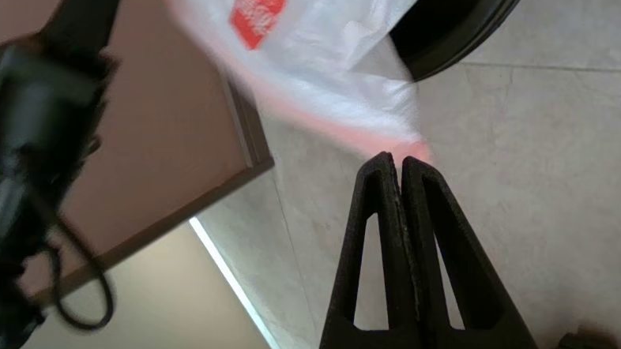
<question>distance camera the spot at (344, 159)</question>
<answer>751 mm.</answer>
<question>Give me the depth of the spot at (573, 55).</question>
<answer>447 mm.</answer>
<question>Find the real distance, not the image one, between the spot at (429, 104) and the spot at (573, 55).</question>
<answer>174 mm.</answer>
